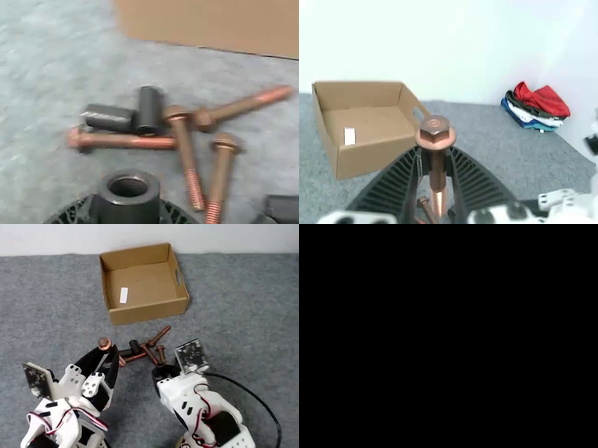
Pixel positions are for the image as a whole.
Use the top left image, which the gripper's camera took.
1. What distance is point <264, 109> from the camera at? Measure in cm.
approximately 27.3 cm
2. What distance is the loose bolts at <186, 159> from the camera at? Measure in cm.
approximately 24.8 cm
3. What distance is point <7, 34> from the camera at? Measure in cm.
approximately 33.9 cm
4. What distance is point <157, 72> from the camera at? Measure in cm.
approximately 30.1 cm
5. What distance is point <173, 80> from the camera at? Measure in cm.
approximately 29.5 cm
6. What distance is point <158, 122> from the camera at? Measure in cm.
approximately 26.1 cm
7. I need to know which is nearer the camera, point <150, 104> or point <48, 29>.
point <150, 104>
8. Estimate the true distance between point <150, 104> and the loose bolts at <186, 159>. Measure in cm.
approximately 4.8 cm
